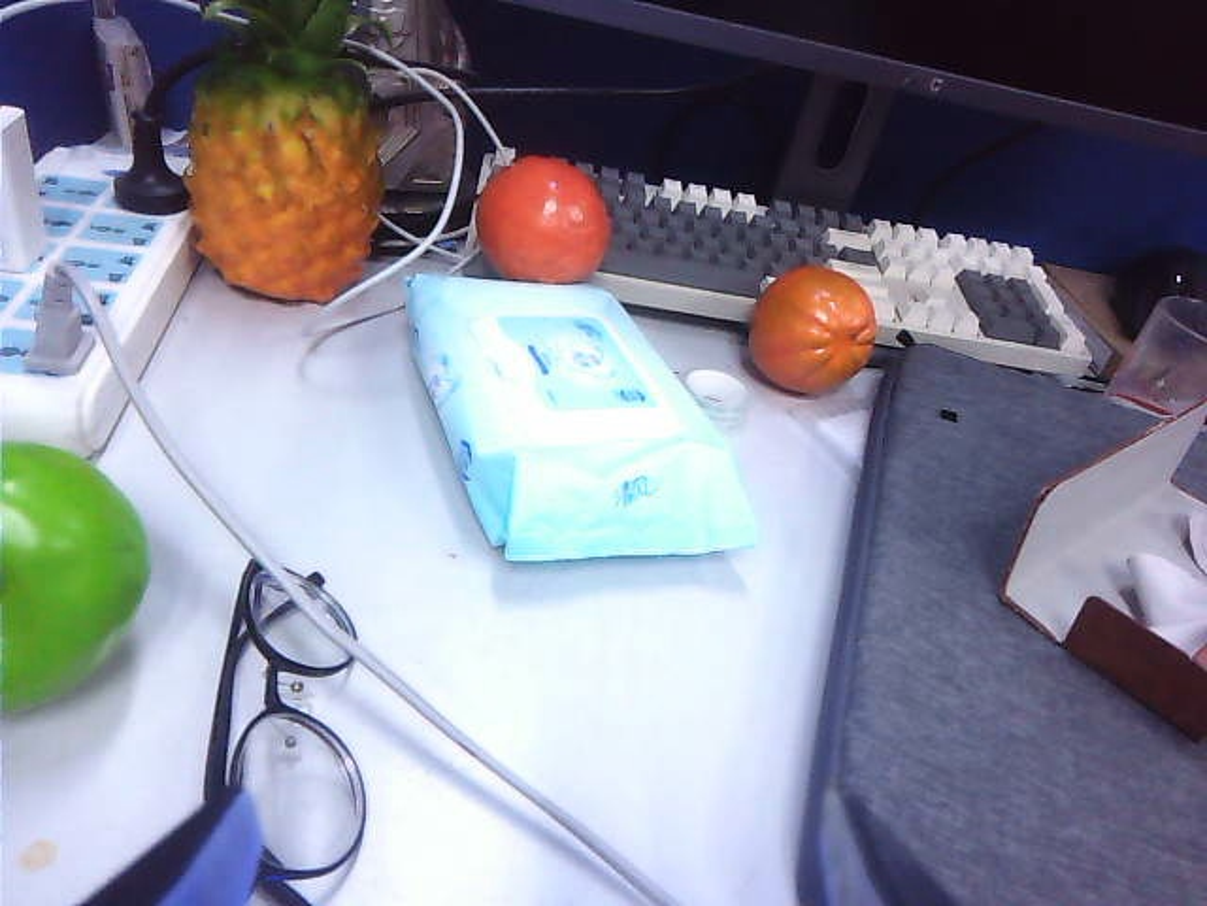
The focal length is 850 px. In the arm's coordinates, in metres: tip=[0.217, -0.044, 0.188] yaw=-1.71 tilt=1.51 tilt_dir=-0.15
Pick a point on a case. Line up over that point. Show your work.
Case: pixel (1140, 661)
Spot straight below the gripper: below the image
Offset right in the image ≈ 0.238 m
Offset up in the image ≈ 0.185 m
Image right, in the arm's axes = (cos(yaw), sin(yaw)) = (cos(-1.71), sin(-1.71)) = (-0.139, -0.990)
Image up, in the arm's axes = (-sin(yaw), cos(yaw)) = (0.990, -0.139)
Move = offset right × image right + offset up × image up = 0.238 × (-0.139, -0.990) + 0.185 × (0.990, -0.139) = (0.150, -0.261) m
Goal = tip + move = (0.217, -0.044) + (0.150, -0.261) = (0.367, -0.305) m
Distance to move = √(0.150² + (-0.261)²) = 0.301 m
Already lined up (within 0.02 m)? 0.301 ≥ 0.02, so no
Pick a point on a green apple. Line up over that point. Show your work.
Green apple: pixel (59, 569)
Spot straight below the gripper: below the image
Offset right in the image ≈ -0.135 m
Offset up in the image ≈ 0.125 m
Image right, in the arm's axes = (cos(yaw), sin(yaw)) = (cos(-1.71), sin(-1.71)) = (-0.139, -0.990)
Image up, in the arm's axes = (-sin(yaw), cos(yaw)) = (0.990, -0.139)
Move = offset right × image right + offset up × image up = -0.135 × (-0.139, -0.990) + 0.125 × (0.990, -0.139) = (0.143, 0.116) m
Goal = tip + move = (0.217, -0.044) + (0.143, 0.116) = (0.360, 0.072) m
Distance to move = √(0.143² + 0.116²) = 0.184 m
Already lined up (within 0.02 m)? 0.184 ≥ 0.02, so no
